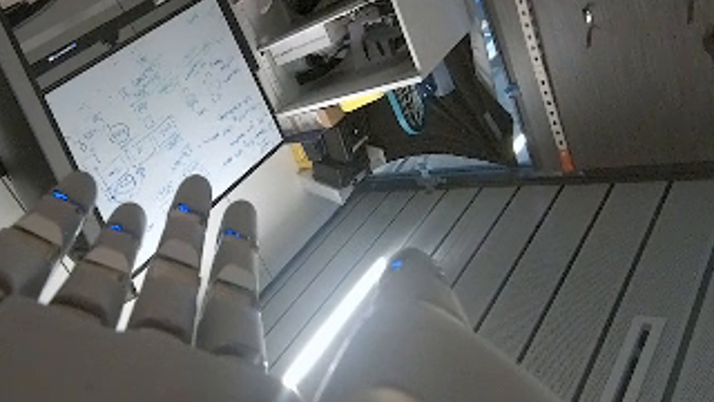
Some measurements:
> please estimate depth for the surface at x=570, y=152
It's roughly 2.28 metres from the lens.
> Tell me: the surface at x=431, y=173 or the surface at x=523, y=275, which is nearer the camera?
The surface at x=523, y=275, by the look of it.
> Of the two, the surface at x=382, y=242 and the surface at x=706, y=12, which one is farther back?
The surface at x=382, y=242 is further away.
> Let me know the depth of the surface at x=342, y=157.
It's about 2.37 metres away.
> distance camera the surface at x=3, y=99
Roughly 0.47 metres.
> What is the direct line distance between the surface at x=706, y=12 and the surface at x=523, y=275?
roughly 0.93 metres
